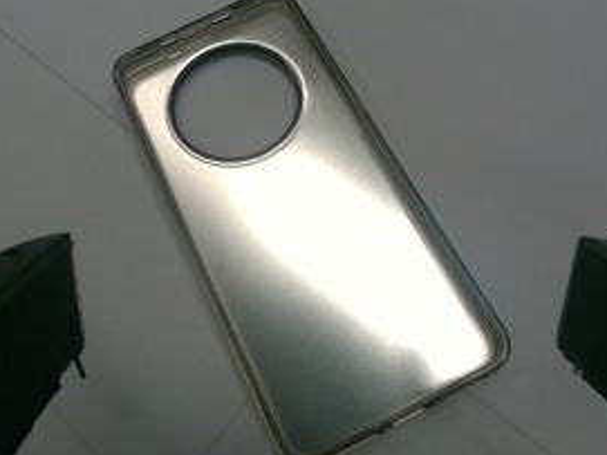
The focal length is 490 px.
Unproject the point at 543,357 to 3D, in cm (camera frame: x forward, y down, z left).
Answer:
(16.1, 4.2, -7.7)

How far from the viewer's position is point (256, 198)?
18.1 centimetres

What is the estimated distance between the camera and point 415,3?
0.208m

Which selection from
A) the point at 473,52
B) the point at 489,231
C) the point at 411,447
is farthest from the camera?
the point at 473,52

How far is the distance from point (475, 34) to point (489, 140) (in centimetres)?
4.8

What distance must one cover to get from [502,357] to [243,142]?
0.391 ft

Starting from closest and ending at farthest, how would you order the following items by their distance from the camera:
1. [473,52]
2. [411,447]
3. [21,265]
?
[21,265] < [411,447] < [473,52]

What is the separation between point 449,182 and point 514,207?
0.024 metres

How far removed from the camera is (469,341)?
0.163m

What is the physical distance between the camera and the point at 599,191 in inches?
7.01

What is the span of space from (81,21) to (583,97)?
21.2cm

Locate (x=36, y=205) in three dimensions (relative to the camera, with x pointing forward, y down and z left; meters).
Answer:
(0.185, -0.009, 0.105)

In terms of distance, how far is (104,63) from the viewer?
0.205 metres

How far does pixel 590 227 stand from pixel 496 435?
78mm

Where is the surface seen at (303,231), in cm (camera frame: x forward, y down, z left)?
(17.6, 0.2, 0.0)

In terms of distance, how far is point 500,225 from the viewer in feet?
0.576

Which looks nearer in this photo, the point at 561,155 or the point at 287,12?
the point at 561,155

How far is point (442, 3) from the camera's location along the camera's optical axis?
20.7cm

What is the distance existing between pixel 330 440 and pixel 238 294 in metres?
0.056

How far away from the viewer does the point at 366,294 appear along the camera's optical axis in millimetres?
169

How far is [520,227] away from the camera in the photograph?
0.574ft

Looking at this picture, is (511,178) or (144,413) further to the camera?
(511,178)

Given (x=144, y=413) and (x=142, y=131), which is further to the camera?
(x=142, y=131)
